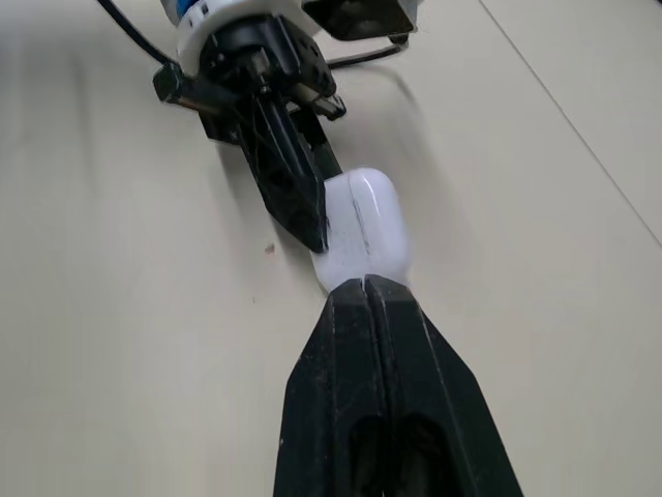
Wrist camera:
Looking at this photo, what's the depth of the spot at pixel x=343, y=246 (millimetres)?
164
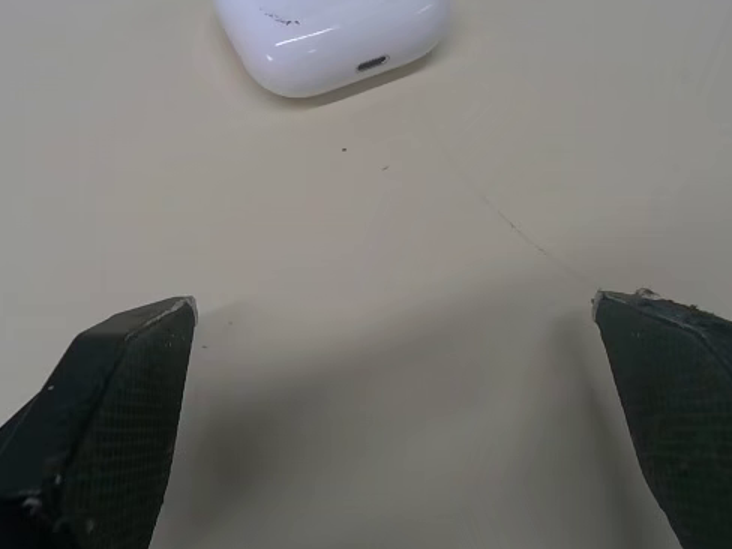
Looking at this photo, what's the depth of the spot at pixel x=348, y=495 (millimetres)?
94
